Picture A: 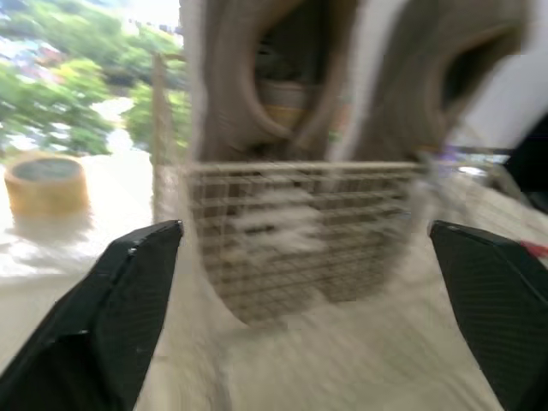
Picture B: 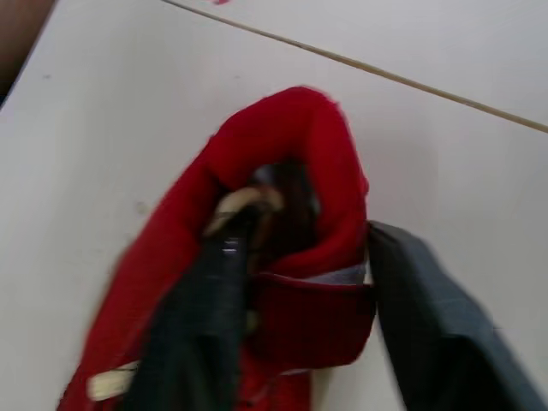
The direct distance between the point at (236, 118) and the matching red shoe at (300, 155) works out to 21 mm.
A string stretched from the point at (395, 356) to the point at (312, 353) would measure 19 mm.
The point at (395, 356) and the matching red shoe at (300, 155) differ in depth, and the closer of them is the point at (395, 356).
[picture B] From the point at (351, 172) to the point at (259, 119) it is 29 mm.
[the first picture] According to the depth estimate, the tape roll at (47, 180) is 340 mm from the camera.
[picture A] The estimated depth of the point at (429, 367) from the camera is 274 mm.
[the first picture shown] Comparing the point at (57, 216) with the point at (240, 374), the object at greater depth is the point at (57, 216).
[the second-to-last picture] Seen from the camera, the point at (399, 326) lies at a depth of 306 mm.
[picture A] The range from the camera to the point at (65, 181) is 348 mm.
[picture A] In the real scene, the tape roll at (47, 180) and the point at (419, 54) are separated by 352 mm, point to point.
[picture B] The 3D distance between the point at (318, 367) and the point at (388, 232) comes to 38 mm.
